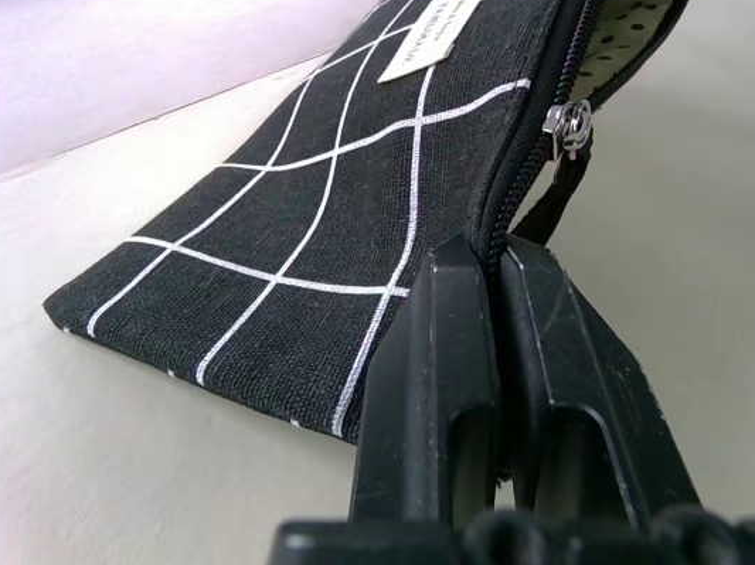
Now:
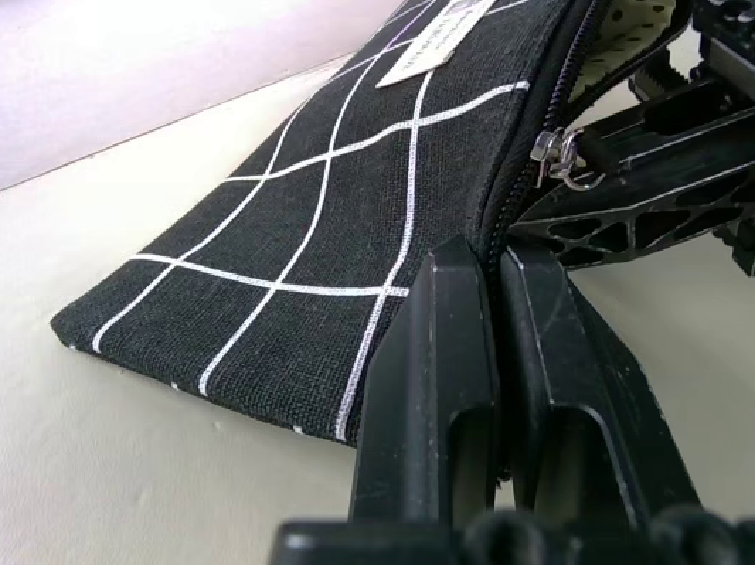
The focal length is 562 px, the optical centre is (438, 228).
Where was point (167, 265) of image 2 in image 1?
[163, 249]
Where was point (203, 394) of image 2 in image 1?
[200, 383]
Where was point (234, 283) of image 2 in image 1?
[233, 273]
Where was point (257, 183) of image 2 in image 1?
[257, 173]
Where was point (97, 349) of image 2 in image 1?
[91, 333]
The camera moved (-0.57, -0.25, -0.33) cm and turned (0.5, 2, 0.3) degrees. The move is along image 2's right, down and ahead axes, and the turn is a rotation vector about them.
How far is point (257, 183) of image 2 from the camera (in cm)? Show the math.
Match in image 1: (257, 173)
Lens distortion: small
Corrected for the turn = (257, 173) rotated by (-0.5, -2, -0.3) degrees = (235, 178)
Parallax in x = 235 − 257 = -22 px
Pixels from centre = 235 − 438 = -203 px
Depth = (focal length × move right − pixels from centre × move ahead) / parallax = (562 × (-0.57) − (-203) × (-0.33)) / (-22) = (-320.34 − 66.99) / (-22) = -387.33 / (-22) = 17.6 cm
